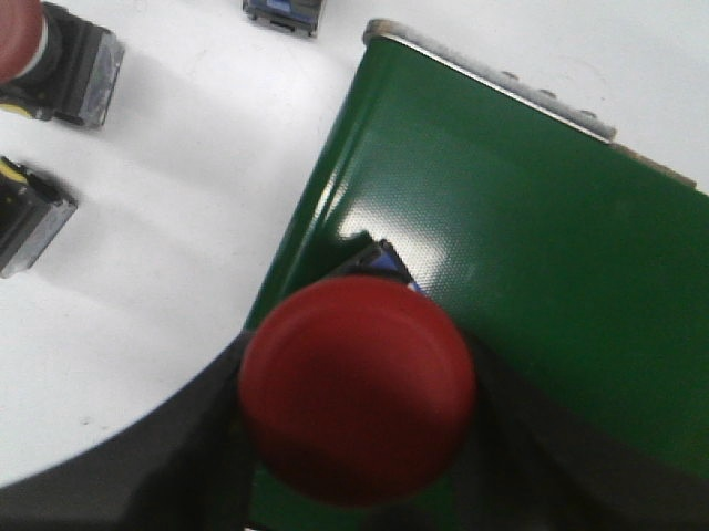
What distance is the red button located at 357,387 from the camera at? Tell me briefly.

Its depth is about 9.4 centimeters.

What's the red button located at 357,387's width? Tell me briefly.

Looks like 4.1 centimeters.

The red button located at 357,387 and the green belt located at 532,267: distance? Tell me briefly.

They're about 9.4 centimeters apart.

